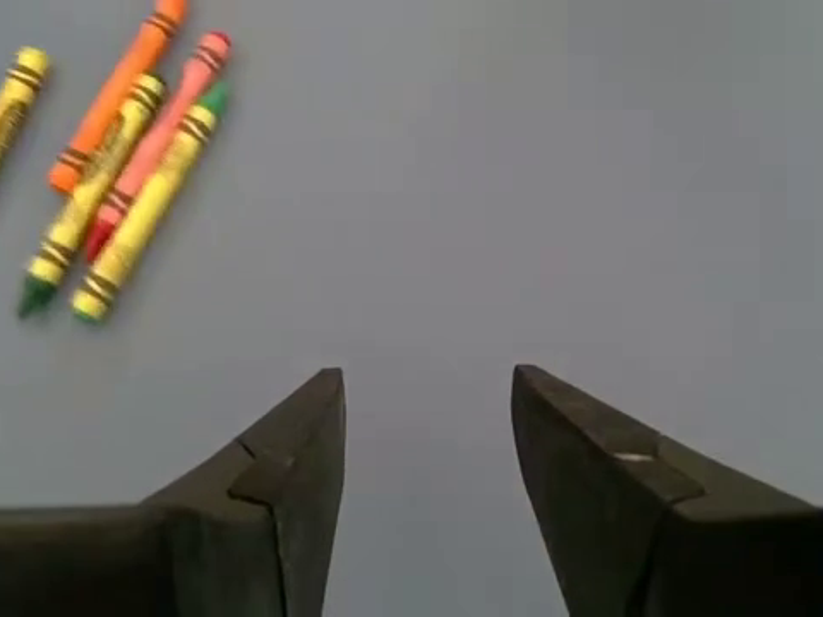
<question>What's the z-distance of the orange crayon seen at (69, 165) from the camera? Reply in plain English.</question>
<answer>Depth: 17.9 cm.</answer>
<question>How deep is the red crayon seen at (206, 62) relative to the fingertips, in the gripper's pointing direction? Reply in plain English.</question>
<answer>12.0 cm along the approach axis.</answer>
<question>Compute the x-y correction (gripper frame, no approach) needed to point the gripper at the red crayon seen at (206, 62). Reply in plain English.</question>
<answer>In the gripper's frame, pointing the fingers straight at the red crayon seen at (206, 62) calls for a shift of 7.0 cm to the left and 6.7 cm up.</answer>
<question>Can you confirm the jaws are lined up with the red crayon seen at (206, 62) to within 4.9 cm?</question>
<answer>no</answer>
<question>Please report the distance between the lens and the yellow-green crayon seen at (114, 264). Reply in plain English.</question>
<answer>Estimated at 17.1 cm.</answer>
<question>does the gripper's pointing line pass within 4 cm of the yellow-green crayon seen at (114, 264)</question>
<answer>no</answer>
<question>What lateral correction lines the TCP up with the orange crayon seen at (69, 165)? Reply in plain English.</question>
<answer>Estimate: 10.9 cm to the left.</answer>
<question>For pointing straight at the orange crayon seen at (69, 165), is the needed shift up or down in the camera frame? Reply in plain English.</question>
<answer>Go up to aim at the orange crayon seen at (69, 165).</answer>
